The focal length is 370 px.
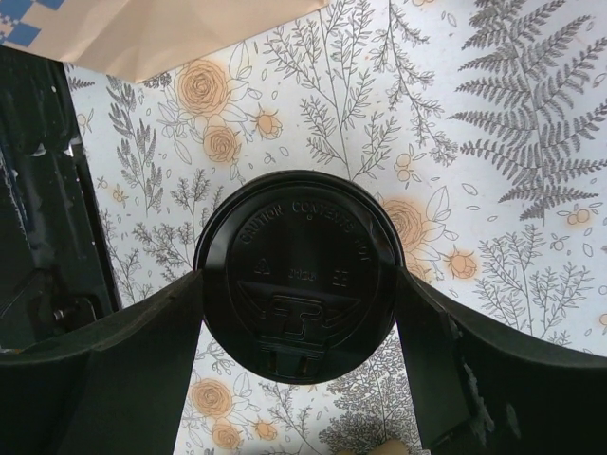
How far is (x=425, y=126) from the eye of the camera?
251 mm

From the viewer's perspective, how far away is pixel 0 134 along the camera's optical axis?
0.304m

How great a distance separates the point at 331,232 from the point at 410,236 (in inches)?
5.49

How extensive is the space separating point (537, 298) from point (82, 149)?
0.365m

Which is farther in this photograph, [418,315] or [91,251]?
[91,251]

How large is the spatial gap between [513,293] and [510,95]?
13.7 centimetres

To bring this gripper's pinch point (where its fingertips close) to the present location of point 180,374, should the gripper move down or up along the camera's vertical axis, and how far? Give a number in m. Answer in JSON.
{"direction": "down", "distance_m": 0.028}

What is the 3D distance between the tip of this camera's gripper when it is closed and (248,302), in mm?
26

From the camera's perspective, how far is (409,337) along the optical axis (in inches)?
5.18

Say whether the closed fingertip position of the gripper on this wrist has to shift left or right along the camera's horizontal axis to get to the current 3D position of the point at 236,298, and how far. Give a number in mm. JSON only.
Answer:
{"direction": "left", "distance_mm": 27}

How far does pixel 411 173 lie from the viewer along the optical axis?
0.260m

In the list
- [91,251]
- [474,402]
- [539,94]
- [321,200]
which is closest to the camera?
[474,402]

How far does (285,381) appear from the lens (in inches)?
6.39

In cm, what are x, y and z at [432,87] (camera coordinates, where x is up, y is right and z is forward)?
(9.5, 8.5, 24.5)

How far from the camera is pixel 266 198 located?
0.146 m

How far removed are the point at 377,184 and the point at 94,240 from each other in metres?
0.239

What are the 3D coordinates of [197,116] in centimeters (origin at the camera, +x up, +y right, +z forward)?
(8.5, -7.8, 27.5)

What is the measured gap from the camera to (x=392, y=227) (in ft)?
0.489

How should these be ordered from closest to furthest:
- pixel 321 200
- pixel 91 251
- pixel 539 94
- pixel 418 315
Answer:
pixel 418 315
pixel 321 200
pixel 539 94
pixel 91 251

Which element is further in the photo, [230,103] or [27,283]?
[27,283]

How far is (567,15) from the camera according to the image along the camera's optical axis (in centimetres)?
22.5

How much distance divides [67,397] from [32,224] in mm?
323

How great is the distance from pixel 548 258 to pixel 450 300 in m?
0.193

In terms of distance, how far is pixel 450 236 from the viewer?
0.871ft

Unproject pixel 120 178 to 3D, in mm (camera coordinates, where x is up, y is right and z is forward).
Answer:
(42, -146, 296)

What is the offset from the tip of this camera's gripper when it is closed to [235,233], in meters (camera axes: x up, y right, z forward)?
(0.018, -0.026, 0.001)

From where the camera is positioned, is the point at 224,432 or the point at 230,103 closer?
the point at 230,103
